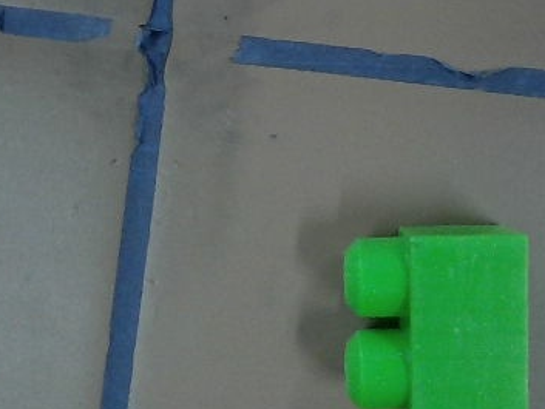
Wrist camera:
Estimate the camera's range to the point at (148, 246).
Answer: 10.5 inches
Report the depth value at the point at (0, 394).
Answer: 10.8 inches
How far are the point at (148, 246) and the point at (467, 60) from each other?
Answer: 5.3 inches
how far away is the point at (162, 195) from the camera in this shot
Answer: 10.4 inches
